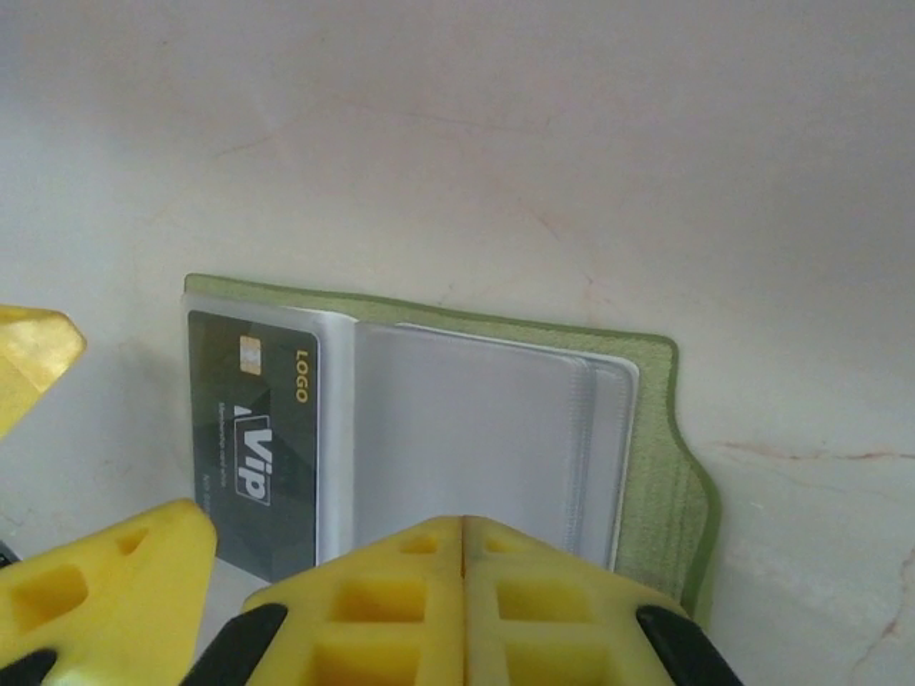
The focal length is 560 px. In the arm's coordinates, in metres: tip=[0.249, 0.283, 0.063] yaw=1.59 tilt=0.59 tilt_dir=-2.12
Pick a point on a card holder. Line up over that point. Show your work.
Card holder: at (651, 429)
Where the gripper would land: (562, 453)
Offset right in the picture ≈ 0.020 m
Offset up in the picture ≈ 0.009 m
Picture right, in the arm's axes = (cos(yaw), sin(yaw)) = (cos(1.59), sin(1.59)) = (-0.019, 1.000)
Picture up, in the arm's axes = (-sin(yaw), cos(yaw)) = (-1.000, -0.019)
Move = offset right × picture right + offset up × picture up = 0.020 × (-0.019, 1.000) + 0.009 × (-1.000, -0.019) = (-0.009, 0.020) m
Target = tip + move = (0.249, 0.283) + (-0.009, 0.020) = (0.240, 0.303) m
Distance to move = √((-0.009)² + 0.020²) = 0.022 m
Already lined up (within 0.02 m)? 0.022 ≥ 0.02, so no
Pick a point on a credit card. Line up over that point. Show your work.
Credit card: at (255, 429)
Where the gripper would land: (562, 453)
Offset right in the picture ≈ -0.093 m
Offset up in the picture ≈ -0.006 m (measured parallel to the ground, though from here the point appears above the landing spot)
Picture right, in the arm's axes = (cos(yaw), sin(yaw)) = (cos(1.59), sin(1.59)) = (-0.019, 1.000)
Picture up, in the arm's axes = (-sin(yaw), cos(yaw)) = (-1.000, -0.019)
Move = offset right × picture right + offset up × picture up = -0.093 × (-0.019, 1.000) + (-0.006) × (-1.000, -0.019) = (0.008, -0.093) m
Target = tip + move = (0.249, 0.283) + (0.008, -0.093) = (0.257, 0.190) m
Distance to move = √(0.008² + (-0.093)²) = 0.093 m
Already lined up (within 0.02 m)? 0.093 ≥ 0.02, so no
